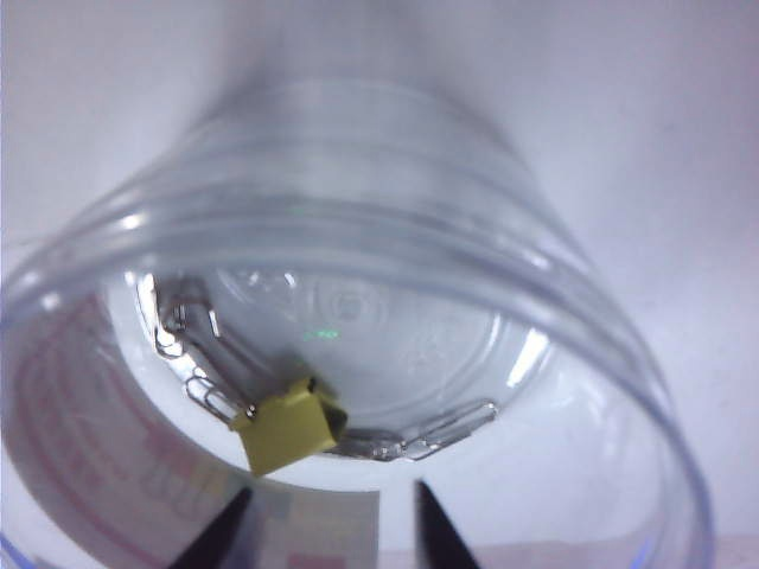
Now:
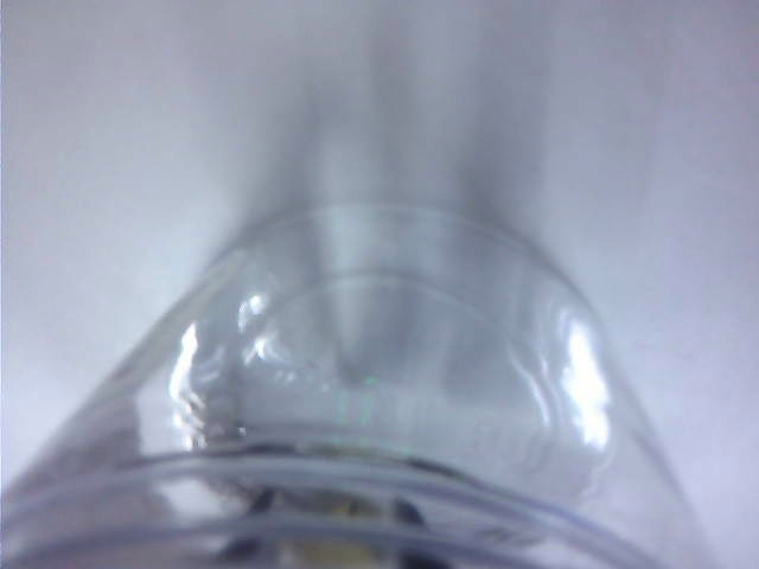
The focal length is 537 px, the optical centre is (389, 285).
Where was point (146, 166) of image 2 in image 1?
out of view
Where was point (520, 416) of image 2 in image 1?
hidden
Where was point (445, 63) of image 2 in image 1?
out of view
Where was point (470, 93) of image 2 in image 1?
out of view
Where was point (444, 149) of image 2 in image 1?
out of view
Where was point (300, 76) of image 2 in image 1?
out of view
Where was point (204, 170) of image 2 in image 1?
out of view
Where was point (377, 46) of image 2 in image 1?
out of view
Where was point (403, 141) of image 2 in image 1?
out of view
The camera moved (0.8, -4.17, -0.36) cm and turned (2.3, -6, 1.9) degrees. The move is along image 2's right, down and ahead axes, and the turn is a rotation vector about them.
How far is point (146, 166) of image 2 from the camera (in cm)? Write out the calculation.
Same point in image 1: out of view, so can't triangulate
Depth by eye ≈ 14.4 cm
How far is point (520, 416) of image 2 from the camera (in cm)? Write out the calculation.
Same point in image 1: hidden, so can't triangulate
Depth by eye ≈ 16.6 cm
